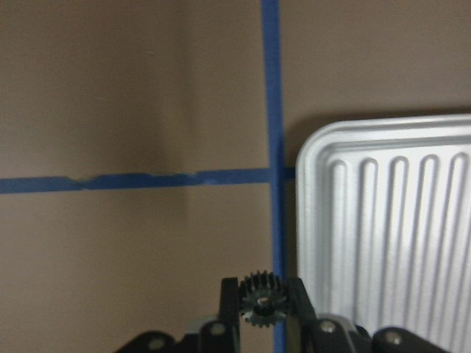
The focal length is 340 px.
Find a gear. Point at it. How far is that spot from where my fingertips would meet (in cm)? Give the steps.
Where the fingertips would meet: at (262, 299), depth ≈ 16.0 cm
Gear: at (263, 299), depth ≈ 13.9 cm
Forward = object depth - fingertip depth = 13.9 - 16.0 = -2.1 cm
Right of the fingertips ≈ -0.1 cm
Down from the fingertips ≈ -0.7 cm
Distance = sqrt(forward^2 + right^2 + down^2) = sqrt((-2.1)^2 + (-0.1)^2 + (-0.7)^2) = 2.2 cm
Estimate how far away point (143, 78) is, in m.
0.205
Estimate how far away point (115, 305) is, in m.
0.252
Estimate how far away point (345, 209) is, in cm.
23.7
